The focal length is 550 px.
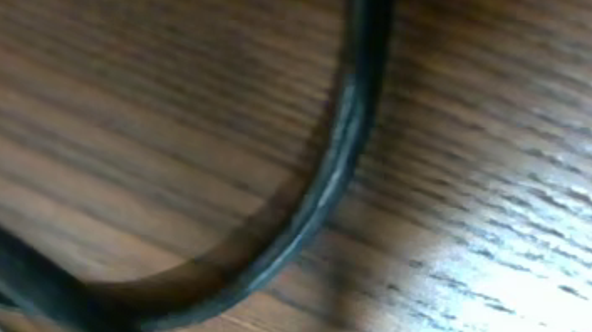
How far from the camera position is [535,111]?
2.89 inches

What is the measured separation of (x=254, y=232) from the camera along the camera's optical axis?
9.6cm

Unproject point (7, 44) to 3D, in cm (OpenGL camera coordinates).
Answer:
(-4.7, 2.0, -9.1)

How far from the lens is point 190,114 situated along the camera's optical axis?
0.288 feet

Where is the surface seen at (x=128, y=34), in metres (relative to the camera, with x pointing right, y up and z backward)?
(-0.025, 0.020, -0.084)

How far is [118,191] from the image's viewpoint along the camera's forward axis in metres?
0.100

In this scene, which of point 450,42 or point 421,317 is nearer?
point 450,42

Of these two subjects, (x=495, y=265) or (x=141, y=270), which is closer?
(x=495, y=265)

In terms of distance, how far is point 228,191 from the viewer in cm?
9.3

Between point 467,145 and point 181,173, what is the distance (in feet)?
0.154

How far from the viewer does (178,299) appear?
10.9 cm

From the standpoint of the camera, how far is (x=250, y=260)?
0.324 ft

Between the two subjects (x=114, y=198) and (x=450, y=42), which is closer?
(x=450, y=42)

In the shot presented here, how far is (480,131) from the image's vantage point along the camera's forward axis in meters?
0.076

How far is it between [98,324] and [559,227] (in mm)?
94

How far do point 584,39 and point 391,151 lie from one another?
0.093ft
